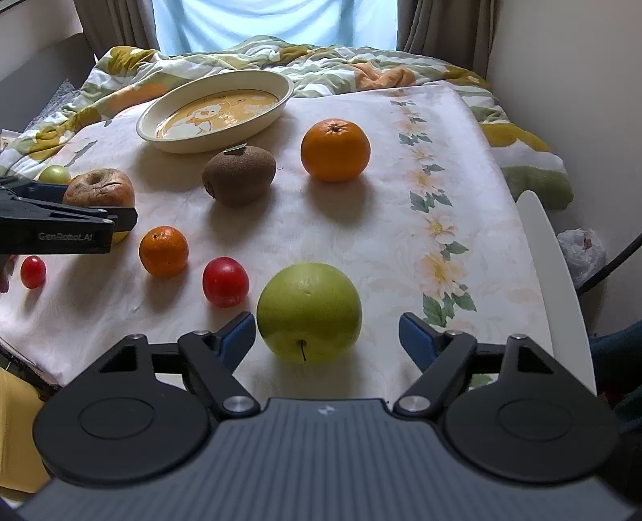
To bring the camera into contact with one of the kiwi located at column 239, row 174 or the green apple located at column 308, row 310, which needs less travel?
The green apple.
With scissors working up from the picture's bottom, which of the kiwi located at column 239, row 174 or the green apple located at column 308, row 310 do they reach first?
The green apple.
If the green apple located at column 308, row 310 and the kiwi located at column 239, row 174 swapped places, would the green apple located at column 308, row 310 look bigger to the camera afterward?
No.
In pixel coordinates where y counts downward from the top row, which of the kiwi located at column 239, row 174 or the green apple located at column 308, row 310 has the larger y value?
The green apple.
